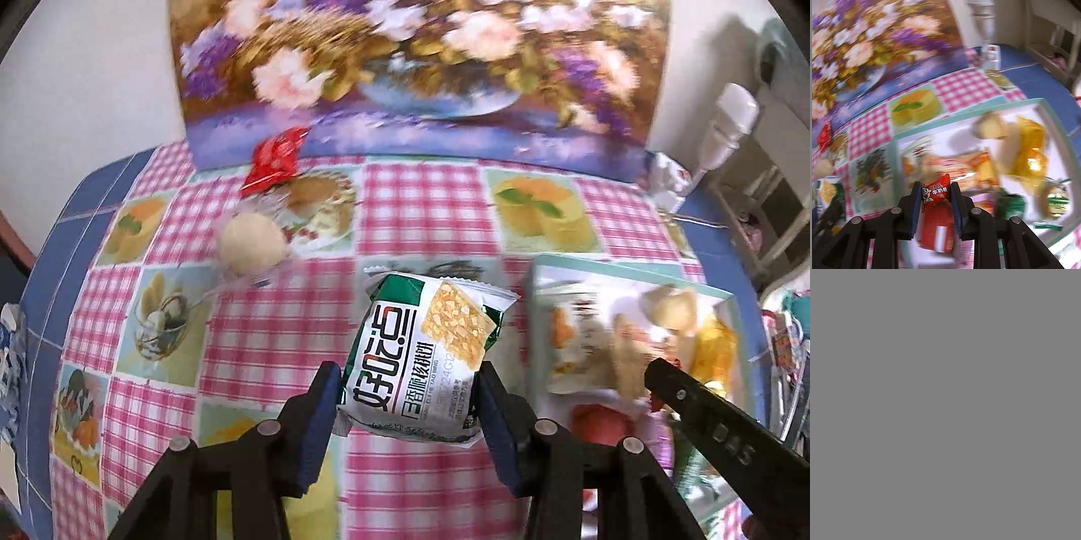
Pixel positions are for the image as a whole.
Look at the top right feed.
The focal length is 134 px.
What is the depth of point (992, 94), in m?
0.241
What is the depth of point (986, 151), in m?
0.169
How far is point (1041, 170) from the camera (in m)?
0.130
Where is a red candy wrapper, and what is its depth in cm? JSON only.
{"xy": [935, 192], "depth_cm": 11.4}
